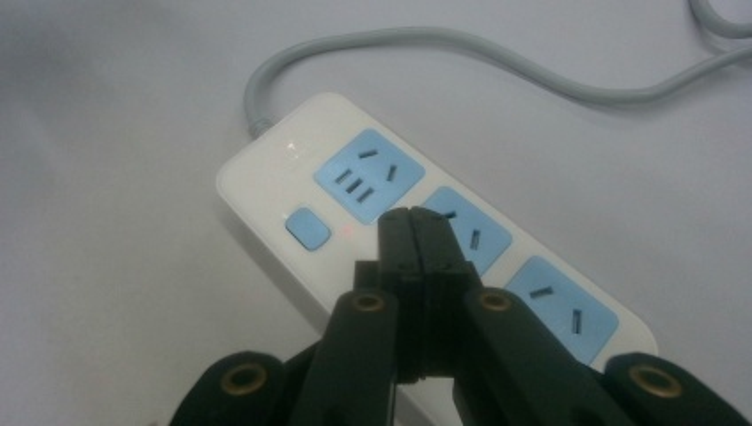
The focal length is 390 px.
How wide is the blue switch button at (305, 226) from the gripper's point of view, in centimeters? 1.1 centimeters
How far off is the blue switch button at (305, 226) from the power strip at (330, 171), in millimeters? 26 millimeters
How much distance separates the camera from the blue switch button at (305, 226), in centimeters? 14.7 centimeters
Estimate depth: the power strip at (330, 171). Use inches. 6.2 inches
